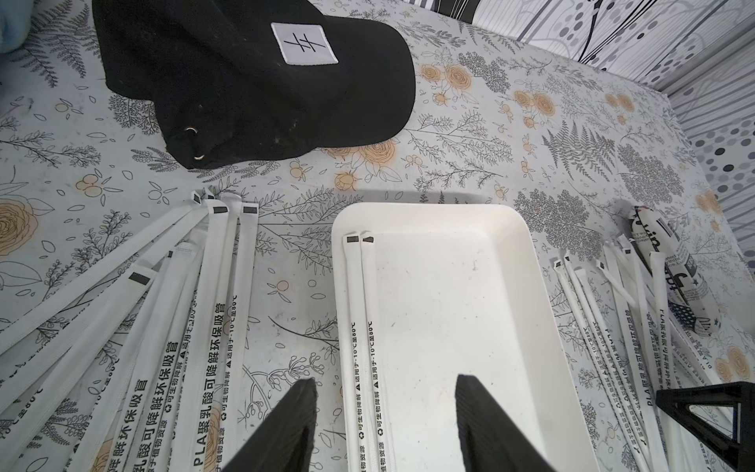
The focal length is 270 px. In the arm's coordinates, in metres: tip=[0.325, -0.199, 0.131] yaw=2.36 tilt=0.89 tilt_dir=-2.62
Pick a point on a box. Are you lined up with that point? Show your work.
Box: at (450, 294)
Where the gripper would land if lowered vertically: (333, 368)
Gap right in the picture ≈ 0.101 m
Gap up in the picture ≈ 0.055 m
Picture right, in the arm's axes = (cos(yaw), sin(yaw)) = (cos(2.36), sin(2.36)) = (-0.710, 0.704)
Picture up, in the arm's axes = (-sin(yaw), cos(yaw)) = (-0.704, -0.710)
Move = gap right * picture right + gap up * picture up = 0.101 * (-0.710, 0.704) + 0.055 * (-0.704, -0.710) = (-0.110, 0.032) m
Target = tip + move = (0.325, -0.199) + (-0.110, 0.032) = (0.215, -0.167) m
Length of the move = sqrt((-0.110)^2 + 0.032^2) = 0.115 m
Lined up (within 0.02 m)? 0.115 >= 0.02, so no
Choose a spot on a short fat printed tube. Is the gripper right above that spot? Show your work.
Short fat printed tube: at (674, 277)
Where the gripper would land if lowered vertically: (333, 368)
Gap right in the picture ≈ 0.400 m
Gap up in the picture ≈ 0.085 m
Picture right, in the arm's axes = (cos(yaw), sin(yaw)) = (cos(2.36), sin(2.36)) = (-0.710, 0.704)
Picture up, in the arm's axes = (-sin(yaw), cos(yaw)) = (-0.704, -0.710)
Move = gap right * picture right + gap up * picture up = 0.400 * (-0.710, 0.704) + 0.085 * (-0.704, -0.710) = (-0.344, 0.221) m
Target = tip + move = (0.325, -0.199) + (-0.344, 0.221) = (-0.019, 0.022) m
Length of the move = sqrt((-0.344)^2 + 0.221^2) = 0.409 m
Lined up (within 0.02 m)? 0.409 >= 0.02, so no
